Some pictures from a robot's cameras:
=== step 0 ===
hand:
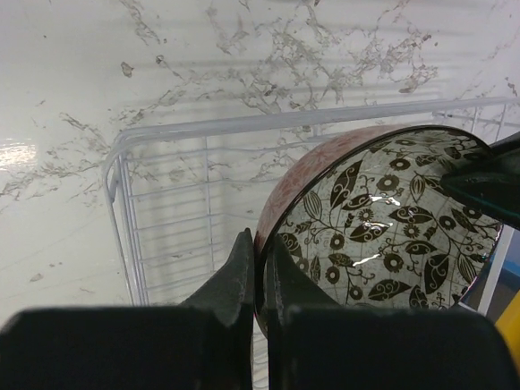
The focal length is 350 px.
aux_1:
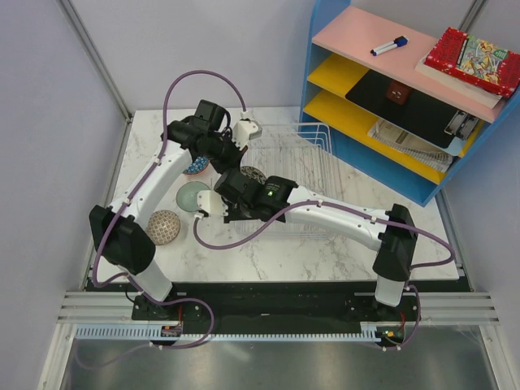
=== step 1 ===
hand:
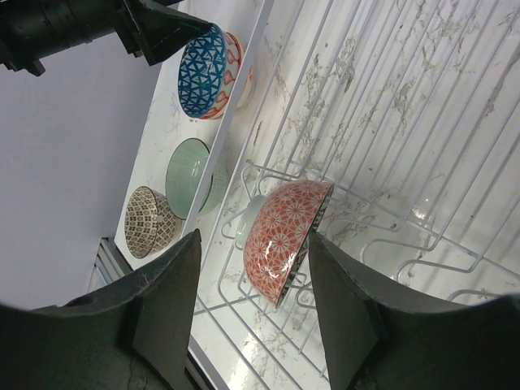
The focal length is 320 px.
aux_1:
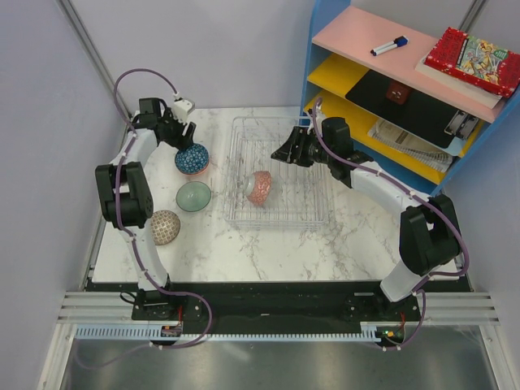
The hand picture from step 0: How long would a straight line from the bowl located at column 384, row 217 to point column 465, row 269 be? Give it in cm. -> 4.6 centimetres
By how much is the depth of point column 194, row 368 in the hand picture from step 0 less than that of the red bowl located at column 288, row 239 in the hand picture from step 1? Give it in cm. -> 18.8 centimetres
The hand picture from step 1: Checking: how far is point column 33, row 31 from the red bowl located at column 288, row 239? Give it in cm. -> 33.0 centimetres
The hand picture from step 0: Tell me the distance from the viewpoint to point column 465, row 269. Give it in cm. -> 16.9 centimetres
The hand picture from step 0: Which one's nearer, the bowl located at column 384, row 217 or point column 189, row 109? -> the bowl located at column 384, row 217
